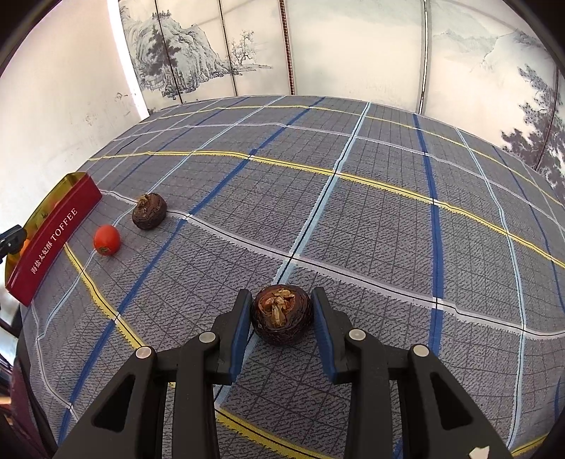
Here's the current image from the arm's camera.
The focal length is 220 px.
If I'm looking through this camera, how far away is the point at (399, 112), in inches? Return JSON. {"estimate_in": 13.6}
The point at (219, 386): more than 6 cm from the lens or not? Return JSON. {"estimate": true}
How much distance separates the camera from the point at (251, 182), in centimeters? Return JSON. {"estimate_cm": 21.2}
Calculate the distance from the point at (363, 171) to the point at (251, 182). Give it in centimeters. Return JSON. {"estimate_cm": 11.6}
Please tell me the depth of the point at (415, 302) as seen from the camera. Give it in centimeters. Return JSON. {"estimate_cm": 11.6}
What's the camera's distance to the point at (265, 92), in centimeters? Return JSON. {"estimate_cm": 84.3}
